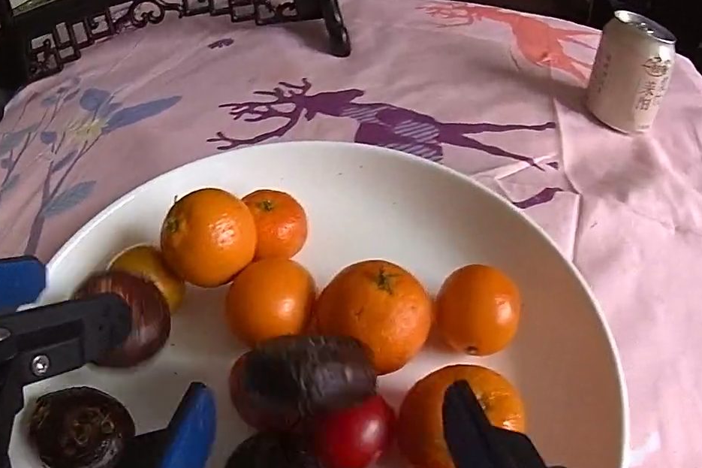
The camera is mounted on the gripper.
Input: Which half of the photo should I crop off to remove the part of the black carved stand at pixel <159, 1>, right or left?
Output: Left.
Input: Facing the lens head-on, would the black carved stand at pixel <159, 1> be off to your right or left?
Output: Right.
